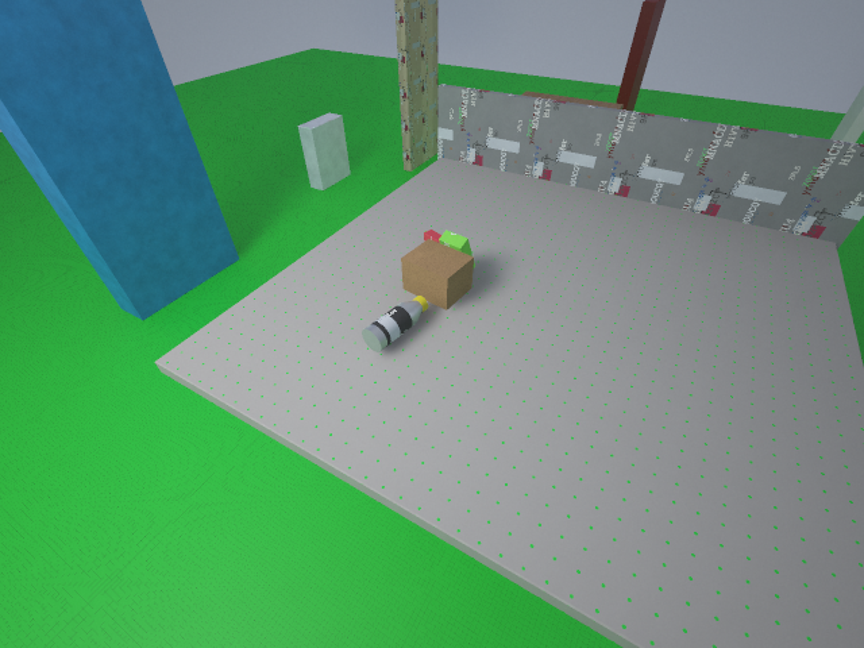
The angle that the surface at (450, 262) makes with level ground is 0°.
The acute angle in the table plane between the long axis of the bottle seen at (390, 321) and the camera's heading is 41°.
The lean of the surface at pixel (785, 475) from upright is 90°.
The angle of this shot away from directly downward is 47°.
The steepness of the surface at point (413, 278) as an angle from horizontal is 90°.
